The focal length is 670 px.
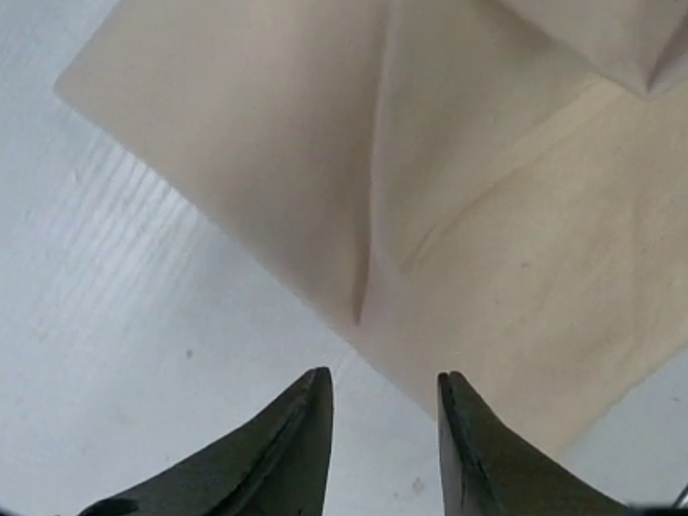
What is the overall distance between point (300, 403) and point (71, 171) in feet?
0.657

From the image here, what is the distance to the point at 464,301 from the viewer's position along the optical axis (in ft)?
0.870

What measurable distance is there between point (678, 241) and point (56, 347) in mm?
261

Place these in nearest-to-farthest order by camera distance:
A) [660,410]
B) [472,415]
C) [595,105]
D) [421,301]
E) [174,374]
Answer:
[472,415], [595,105], [421,301], [174,374], [660,410]

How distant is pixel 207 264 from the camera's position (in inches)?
11.52

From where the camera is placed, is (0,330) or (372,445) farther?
(372,445)

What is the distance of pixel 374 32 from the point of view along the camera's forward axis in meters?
0.271

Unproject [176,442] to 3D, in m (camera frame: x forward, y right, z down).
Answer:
(0.309, -0.077, 0.085)

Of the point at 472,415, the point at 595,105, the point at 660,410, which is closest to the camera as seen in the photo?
the point at 472,415

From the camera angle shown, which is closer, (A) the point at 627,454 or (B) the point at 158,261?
(B) the point at 158,261

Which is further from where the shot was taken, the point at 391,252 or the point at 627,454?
the point at 627,454

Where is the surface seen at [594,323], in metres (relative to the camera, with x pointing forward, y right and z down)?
(0.256, 0.100, 0.026)

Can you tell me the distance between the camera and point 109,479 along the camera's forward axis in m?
0.310

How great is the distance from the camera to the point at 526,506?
0.071 m

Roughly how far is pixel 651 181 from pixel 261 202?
0.158 m

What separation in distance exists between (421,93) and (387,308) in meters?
0.089

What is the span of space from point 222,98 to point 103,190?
61mm

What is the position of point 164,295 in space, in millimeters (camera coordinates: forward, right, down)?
(294, -76, 16)

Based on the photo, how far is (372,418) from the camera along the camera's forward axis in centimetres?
31.6

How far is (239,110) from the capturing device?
280mm

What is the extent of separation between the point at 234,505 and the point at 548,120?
20.9 cm

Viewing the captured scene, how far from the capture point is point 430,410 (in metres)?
0.307

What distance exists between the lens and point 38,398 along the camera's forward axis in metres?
0.299
